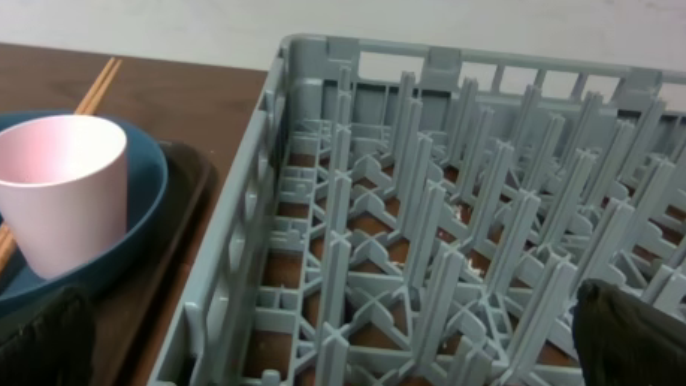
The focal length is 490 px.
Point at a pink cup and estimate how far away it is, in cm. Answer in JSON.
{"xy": [53, 163], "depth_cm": 30.6}
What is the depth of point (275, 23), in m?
0.59
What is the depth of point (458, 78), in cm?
45.3
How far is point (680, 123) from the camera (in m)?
0.47
